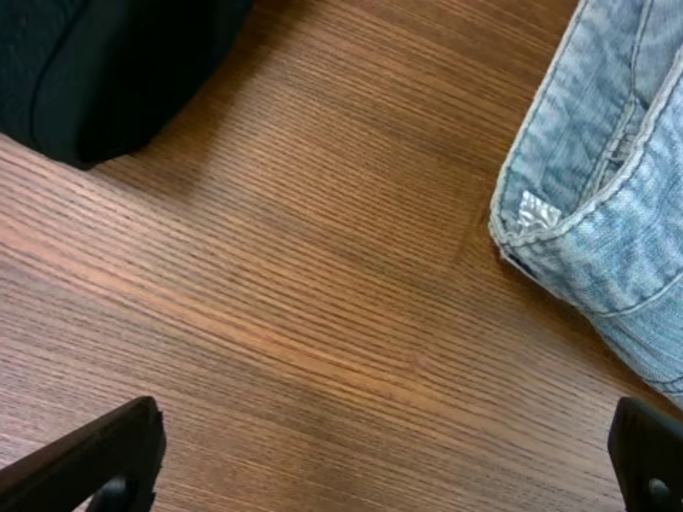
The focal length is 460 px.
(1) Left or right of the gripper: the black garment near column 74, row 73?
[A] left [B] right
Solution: [A]
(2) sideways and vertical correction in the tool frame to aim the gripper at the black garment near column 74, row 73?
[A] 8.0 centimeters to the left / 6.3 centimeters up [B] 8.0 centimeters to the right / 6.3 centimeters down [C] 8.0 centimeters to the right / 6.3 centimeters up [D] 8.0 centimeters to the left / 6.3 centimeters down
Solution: [A]
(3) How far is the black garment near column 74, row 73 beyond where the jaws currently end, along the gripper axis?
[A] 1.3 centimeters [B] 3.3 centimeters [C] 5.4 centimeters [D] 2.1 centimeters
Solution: [C]
